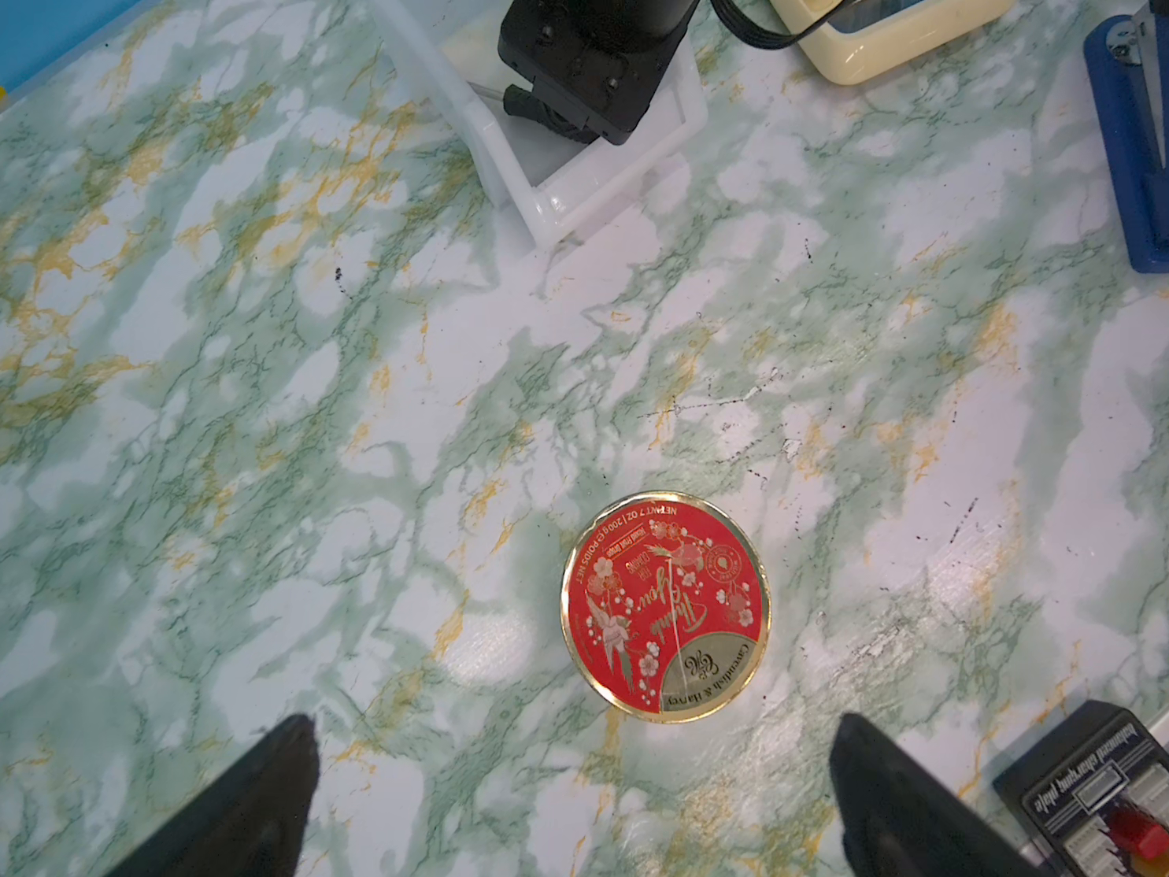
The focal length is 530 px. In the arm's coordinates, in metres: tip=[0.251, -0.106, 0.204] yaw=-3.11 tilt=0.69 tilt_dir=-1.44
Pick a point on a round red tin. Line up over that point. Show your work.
Round red tin: pixel (665, 585)
Where the gripper would land: (586, 635)
Gap right in the image ≈ 0.038 m
Gap up in the image ≈ 0.022 m
Image right, in the arm's axes = (cos(yaw), sin(yaw)) = (cos(-3.11), sin(-3.11)) = (-1.000, -0.032)
Image up, in the arm's axes = (-sin(yaw), cos(yaw)) = (0.032, -1.000)
Move = gap right × image right + gap up × image up = 0.038 × (-1.000, -0.032) + 0.022 × (0.032, -1.000) = (-0.037, -0.023) m
Goal = tip + move = (0.251, -0.106) + (-0.037, -0.023) = (0.214, -0.129) m
Distance to move = √((-0.037)² + (-0.023)²) = 0.044 m
Lined up before moving (within 0.02 m)? 0.044 ≥ 0.02, so no
